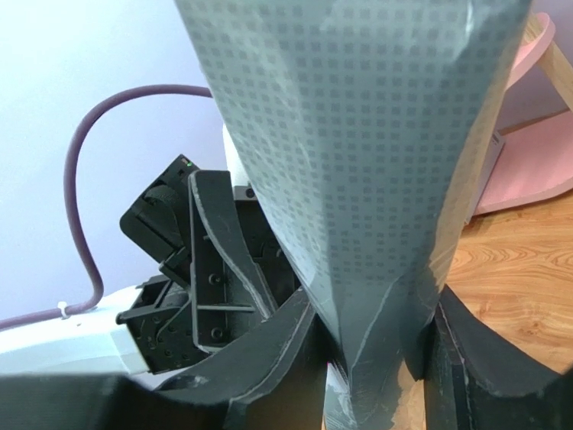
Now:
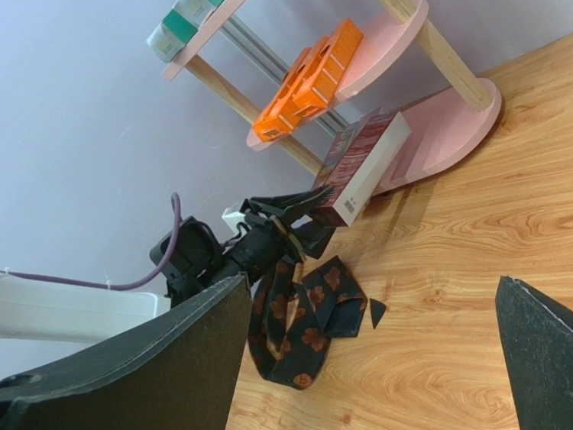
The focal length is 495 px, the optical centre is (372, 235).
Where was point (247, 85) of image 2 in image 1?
hidden
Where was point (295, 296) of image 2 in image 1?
hidden
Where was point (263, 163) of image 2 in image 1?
hidden
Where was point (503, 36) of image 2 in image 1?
out of view
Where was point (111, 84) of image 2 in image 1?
hidden
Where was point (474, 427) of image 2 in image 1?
out of view
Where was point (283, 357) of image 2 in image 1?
hidden
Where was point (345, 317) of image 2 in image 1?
hidden
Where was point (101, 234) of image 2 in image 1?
hidden
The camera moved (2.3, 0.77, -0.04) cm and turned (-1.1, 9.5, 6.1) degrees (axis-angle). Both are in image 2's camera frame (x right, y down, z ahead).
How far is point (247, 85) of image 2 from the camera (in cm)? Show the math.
In image 1: hidden, so can't triangulate
Depth ≈ 97.5 cm
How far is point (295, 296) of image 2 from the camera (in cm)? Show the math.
In image 1: hidden, so can't triangulate
Depth ≈ 80.3 cm
